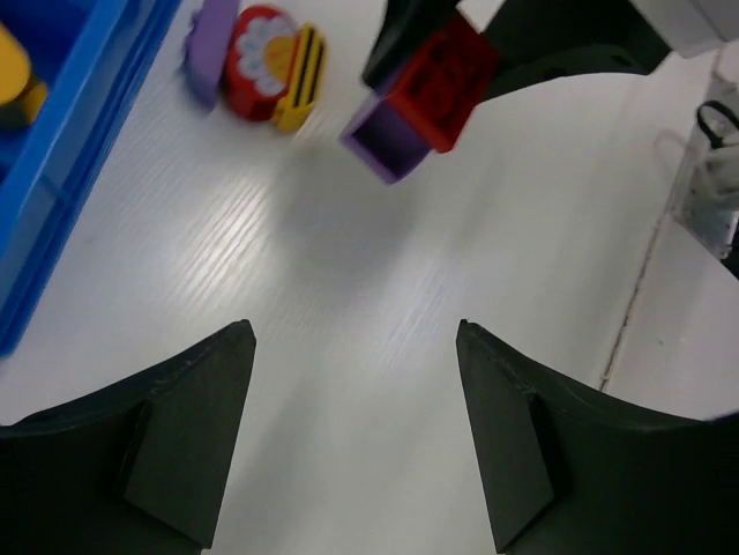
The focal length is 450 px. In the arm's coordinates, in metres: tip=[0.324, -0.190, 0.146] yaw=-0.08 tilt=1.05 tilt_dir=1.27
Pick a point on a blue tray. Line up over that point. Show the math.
Blue tray: at (94, 49)
Going straight down, the gripper lands at: (278, 338)
Error right in the picture ≈ -0.094 m
Error up in the picture ≈ 0.119 m
Picture right, in the arm's axes = (cos(yaw), sin(yaw)) = (cos(-0.08), sin(-0.08)) = (0.997, -0.080)
Picture up, in the arm's axes = (-sin(yaw), cos(yaw)) = (0.080, 0.997)
Move = error right · picture right + error up · picture up = -0.094 · (0.997, -0.080) + 0.119 · (0.080, 0.997) = (-0.084, 0.126) m
New position = tip + move = (0.324, -0.190) + (-0.084, 0.126) = (0.240, -0.064) m
Length of the move = √((-0.084)² + 0.126²) = 0.151 m
Lined up before moving (within 0.02 m)? 0.151 ≥ 0.02, so no
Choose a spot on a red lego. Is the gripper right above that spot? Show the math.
Red lego: at (440, 87)
Going straight down, the gripper lands at: (278, 338)
Error right in the picture ≈ 0.039 m
Error up in the picture ≈ 0.099 m
Picture right, in the arm's axes = (cos(yaw), sin(yaw)) = (cos(-0.08), sin(-0.08)) = (0.997, -0.080)
Picture up, in the arm's axes = (-sin(yaw), cos(yaw)) = (0.080, 0.997)
Move = error right · picture right + error up · picture up = 0.039 · (0.997, -0.080) + 0.099 · (0.080, 0.997) = (0.047, 0.096) m
New position = tip + move = (0.324, -0.190) + (0.047, 0.096) = (0.371, -0.094) m
Length of the move = √(0.047² + 0.096²) = 0.107 m
Lined up (within 0.02 m)? 0.107 ≥ 0.02, so no
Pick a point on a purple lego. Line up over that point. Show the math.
Purple lego: at (206, 45)
Going straight down, the gripper lands at: (278, 338)
Error right in the picture ≈ -0.052 m
Error up in the picture ≈ 0.167 m
Picture right, in the arm's axes = (cos(yaw), sin(yaw)) = (cos(-0.08), sin(-0.08)) = (0.997, -0.080)
Picture up, in the arm's axes = (-sin(yaw), cos(yaw)) = (0.080, 0.997)
Move = error right · picture right + error up · picture up = -0.052 · (0.997, -0.080) + 0.167 · (0.080, 0.997) = (-0.038, 0.171) m
New position = tip + move = (0.324, -0.190) + (-0.038, 0.171) = (0.286, -0.019) m
Length of the move = √((-0.038)² + 0.171²) = 0.175 m
Lined up before moving (within 0.02 m)? 0.175 ≥ 0.02, so no
